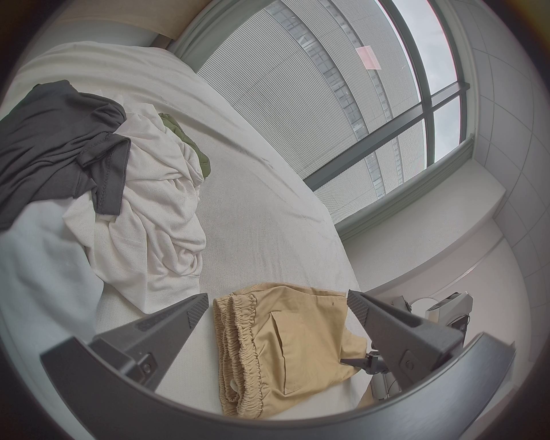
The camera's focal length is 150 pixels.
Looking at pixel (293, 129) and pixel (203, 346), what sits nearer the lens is pixel (203, 346).
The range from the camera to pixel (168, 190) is 15cm.
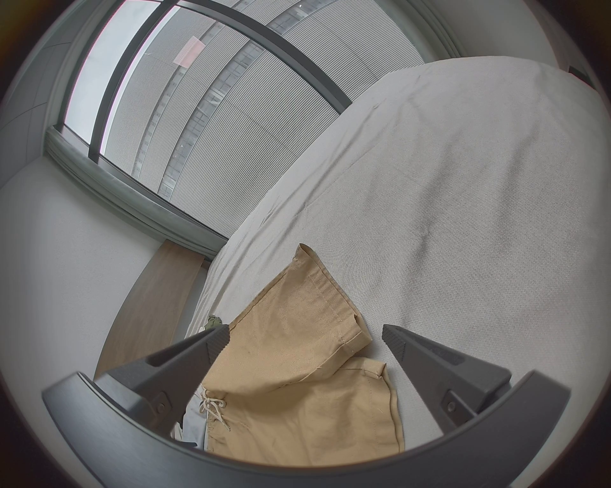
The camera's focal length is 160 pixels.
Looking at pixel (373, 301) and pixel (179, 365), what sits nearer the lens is pixel (179, 365).
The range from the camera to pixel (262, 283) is 41cm.
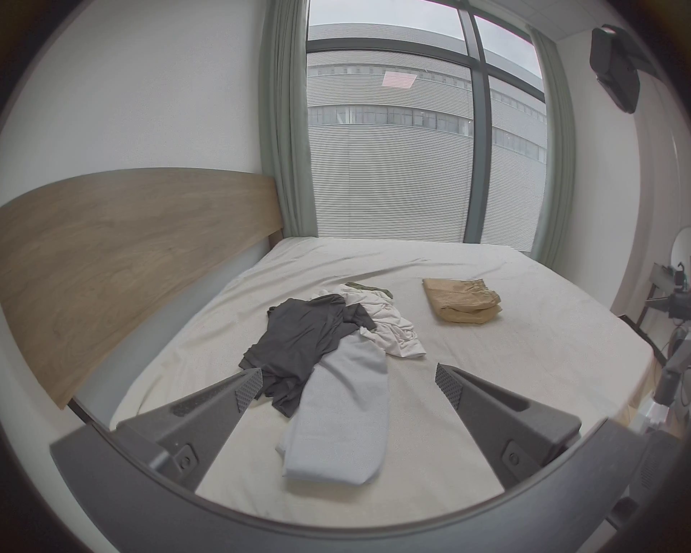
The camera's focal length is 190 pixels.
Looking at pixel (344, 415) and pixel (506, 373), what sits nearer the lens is pixel (344, 415).
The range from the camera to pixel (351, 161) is 127cm.
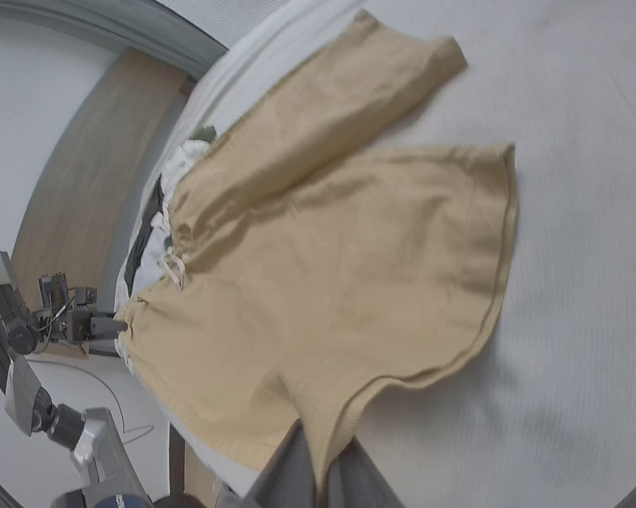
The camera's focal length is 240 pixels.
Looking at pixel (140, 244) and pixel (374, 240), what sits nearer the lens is pixel (374, 240).
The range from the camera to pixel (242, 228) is 28cm.
